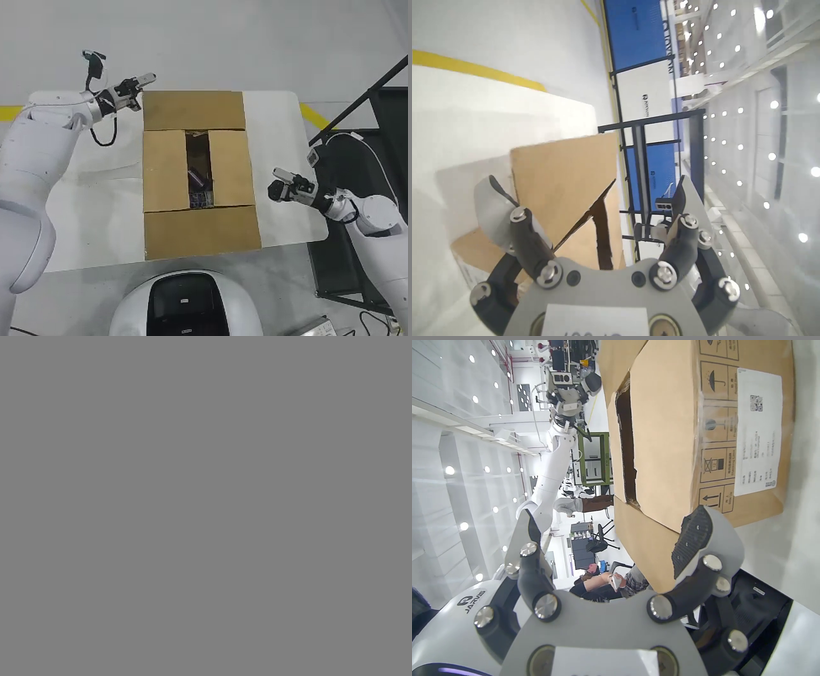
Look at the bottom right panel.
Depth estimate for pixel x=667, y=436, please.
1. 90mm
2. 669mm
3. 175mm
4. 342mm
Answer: 3. 175mm
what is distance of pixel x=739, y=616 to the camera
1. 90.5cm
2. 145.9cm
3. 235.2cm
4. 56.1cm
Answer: 4. 56.1cm
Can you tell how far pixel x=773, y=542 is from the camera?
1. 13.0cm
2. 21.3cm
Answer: 2. 21.3cm
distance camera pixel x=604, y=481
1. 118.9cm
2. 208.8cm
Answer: 2. 208.8cm
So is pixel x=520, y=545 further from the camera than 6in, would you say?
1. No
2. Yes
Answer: 1. No
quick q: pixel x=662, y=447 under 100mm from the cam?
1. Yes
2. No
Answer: 2. No
